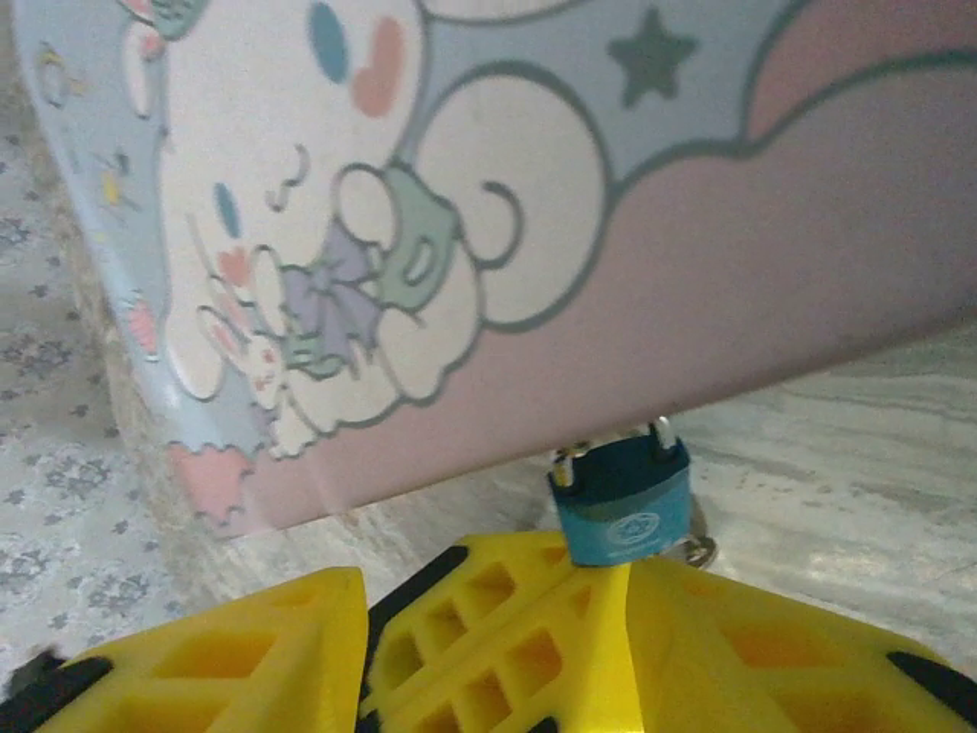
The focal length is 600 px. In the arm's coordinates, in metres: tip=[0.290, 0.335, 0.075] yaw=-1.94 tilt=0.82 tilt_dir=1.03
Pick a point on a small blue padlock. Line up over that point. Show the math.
Small blue padlock: pixel (622, 495)
Spot straight below the gripper: (598, 527)
Error right in the image ≈ 0.005 m
Error up in the image ≈ 0.008 m
Image right, in the arm's axes = (cos(yaw), sin(yaw)) = (cos(-1.94), sin(-1.94)) = (-0.361, -0.933)
Image up, in the arm's axes = (-sin(yaw), cos(yaw)) = (0.933, -0.361)
Move = error right × image right + error up × image up = 0.005 × (-0.361, -0.933) + 0.008 × (0.933, -0.361) = (0.006, -0.008) m
New position = tip + move = (0.290, 0.335) + (0.006, -0.008) = (0.296, 0.327) m
Length of the move = √(0.006² + (-0.008)²) = 0.010 m
Lined up before the move (within 0.02 m)? 0.010 < 0.02, so yes
